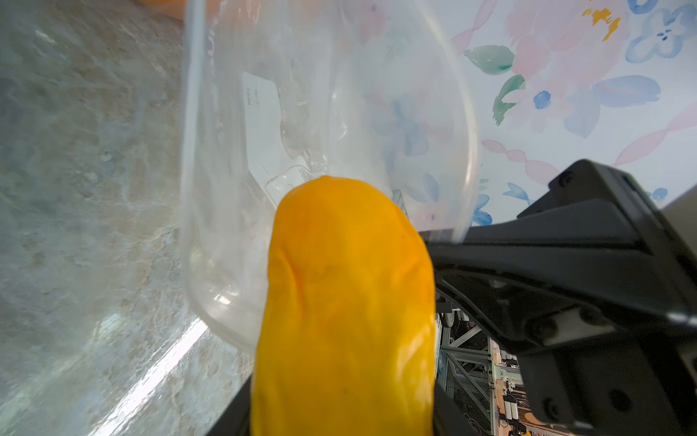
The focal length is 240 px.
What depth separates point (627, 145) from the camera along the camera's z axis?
46.1 centimetres

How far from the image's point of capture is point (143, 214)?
188mm

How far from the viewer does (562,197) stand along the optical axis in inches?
4.89

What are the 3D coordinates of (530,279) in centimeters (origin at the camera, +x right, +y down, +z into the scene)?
(7.0, 2.0, 9.1)

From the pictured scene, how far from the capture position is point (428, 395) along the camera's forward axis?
0.208ft

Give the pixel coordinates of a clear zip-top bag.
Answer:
(320, 112)

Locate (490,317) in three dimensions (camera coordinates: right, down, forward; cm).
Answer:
(7.0, 4.2, 11.5)

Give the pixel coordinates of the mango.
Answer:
[347,302]

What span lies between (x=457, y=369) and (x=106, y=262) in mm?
2382

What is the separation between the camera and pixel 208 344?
217 mm

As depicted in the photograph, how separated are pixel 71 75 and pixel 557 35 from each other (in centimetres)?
65.2

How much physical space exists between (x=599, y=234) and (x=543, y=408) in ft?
0.260

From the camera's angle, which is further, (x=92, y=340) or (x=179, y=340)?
(x=179, y=340)

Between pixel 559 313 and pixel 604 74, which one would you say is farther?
pixel 604 74

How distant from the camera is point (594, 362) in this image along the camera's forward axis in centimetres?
10.3

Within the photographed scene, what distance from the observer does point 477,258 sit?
0.311ft

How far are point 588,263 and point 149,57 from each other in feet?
1.012

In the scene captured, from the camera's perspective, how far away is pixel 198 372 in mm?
209

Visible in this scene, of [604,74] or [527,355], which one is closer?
[527,355]
